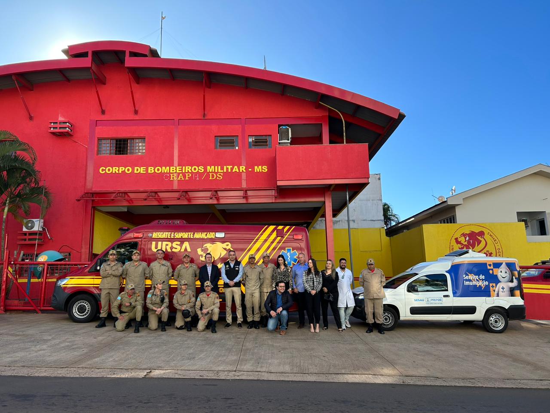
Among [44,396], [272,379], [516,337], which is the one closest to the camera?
[44,396]

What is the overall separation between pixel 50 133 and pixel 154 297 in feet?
33.1

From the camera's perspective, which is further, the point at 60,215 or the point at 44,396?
the point at 60,215

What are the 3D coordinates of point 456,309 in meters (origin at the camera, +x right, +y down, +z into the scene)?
(4.57, 2.58, 9.77)

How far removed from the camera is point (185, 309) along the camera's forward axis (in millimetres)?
9180

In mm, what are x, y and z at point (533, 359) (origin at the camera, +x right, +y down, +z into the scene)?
(4928, 2909, 7398)

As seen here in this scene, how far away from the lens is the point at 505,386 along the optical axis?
572 centimetres

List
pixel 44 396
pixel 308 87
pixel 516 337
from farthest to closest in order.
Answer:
pixel 308 87 > pixel 516 337 > pixel 44 396

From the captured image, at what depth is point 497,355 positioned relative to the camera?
760 cm

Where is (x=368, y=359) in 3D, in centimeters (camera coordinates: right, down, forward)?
(167, 274, 694)

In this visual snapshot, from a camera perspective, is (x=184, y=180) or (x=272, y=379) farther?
(x=184, y=180)

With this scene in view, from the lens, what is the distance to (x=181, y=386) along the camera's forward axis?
526 cm

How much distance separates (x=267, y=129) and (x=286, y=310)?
27.2 ft

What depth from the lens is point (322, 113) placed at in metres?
15.5

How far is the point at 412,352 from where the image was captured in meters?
7.61

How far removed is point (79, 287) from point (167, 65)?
29.2ft

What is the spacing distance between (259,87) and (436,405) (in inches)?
523

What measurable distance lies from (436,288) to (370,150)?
8.57m

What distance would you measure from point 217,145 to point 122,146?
379 cm

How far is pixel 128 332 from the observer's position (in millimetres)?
8938

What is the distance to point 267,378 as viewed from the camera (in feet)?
18.8

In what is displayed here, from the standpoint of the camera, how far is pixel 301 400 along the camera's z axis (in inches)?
187

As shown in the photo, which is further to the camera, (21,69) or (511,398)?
(21,69)
